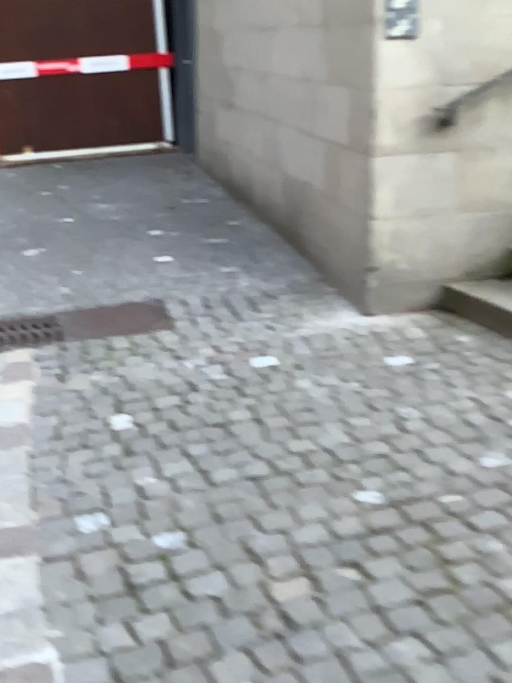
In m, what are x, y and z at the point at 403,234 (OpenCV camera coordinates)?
(0.69, -0.50, 4.51)

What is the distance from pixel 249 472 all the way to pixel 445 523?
2.17 feet

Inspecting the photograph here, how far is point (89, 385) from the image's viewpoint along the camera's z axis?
3925 mm

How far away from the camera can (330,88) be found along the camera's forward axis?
15.4ft

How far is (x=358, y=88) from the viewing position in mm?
4358

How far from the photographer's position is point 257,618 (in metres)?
2.34

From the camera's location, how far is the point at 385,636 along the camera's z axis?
2235 millimetres

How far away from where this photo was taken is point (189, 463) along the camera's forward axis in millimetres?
3182

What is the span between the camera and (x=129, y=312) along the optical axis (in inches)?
194

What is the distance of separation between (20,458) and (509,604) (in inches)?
66.5

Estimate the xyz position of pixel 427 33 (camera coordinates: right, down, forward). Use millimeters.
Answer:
(773, -1384, 4277)

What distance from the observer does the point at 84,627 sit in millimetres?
2344

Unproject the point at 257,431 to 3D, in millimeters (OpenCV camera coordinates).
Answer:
(6, 310, 3402)

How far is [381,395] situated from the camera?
3650 millimetres
